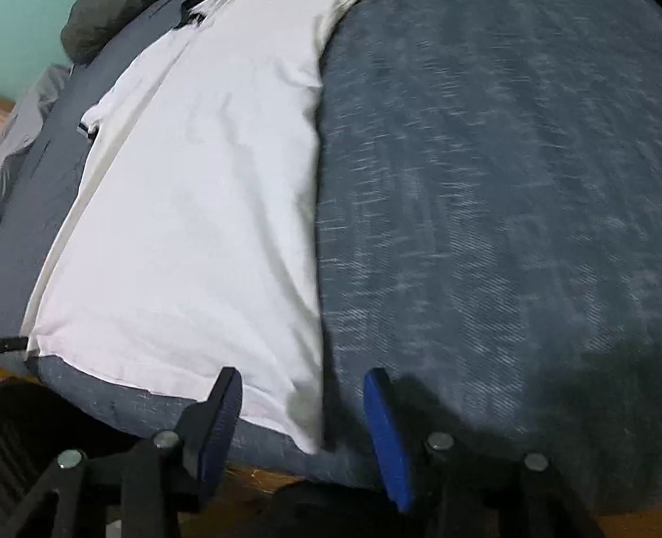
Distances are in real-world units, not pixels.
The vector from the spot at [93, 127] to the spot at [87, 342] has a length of 0.439 m.
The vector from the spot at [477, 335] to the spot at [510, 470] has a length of 0.069 m.
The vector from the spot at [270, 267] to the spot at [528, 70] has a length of 0.209 m.
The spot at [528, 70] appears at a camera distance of 0.160 m.
